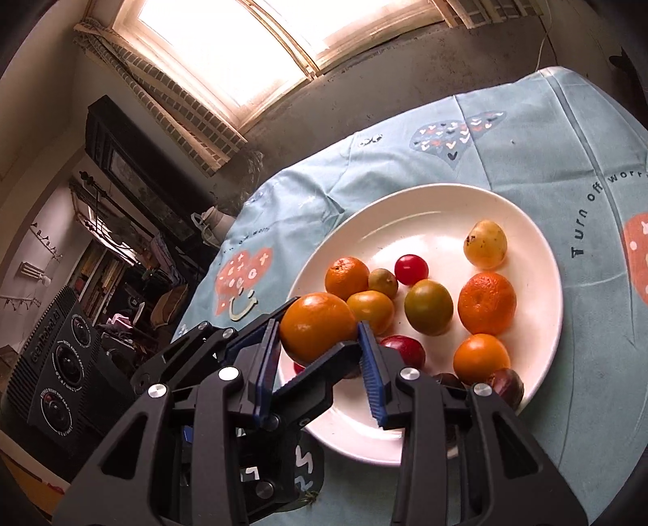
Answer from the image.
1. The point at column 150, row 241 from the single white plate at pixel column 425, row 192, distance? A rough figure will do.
around 240 centimeters
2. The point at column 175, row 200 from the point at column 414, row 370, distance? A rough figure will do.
around 166 centimeters
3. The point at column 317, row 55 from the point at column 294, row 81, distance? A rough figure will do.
around 15 centimeters
